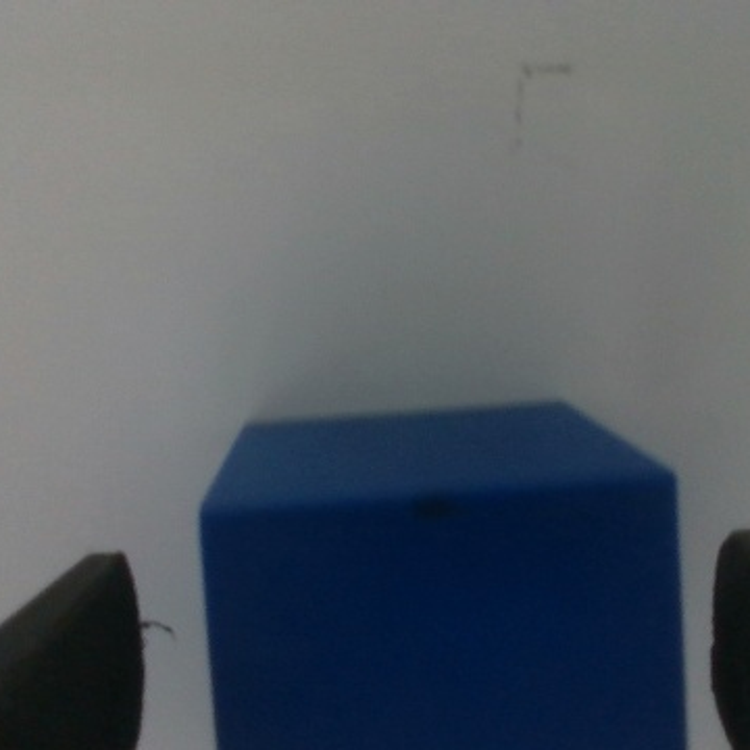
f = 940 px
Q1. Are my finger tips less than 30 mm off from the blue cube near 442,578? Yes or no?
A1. yes

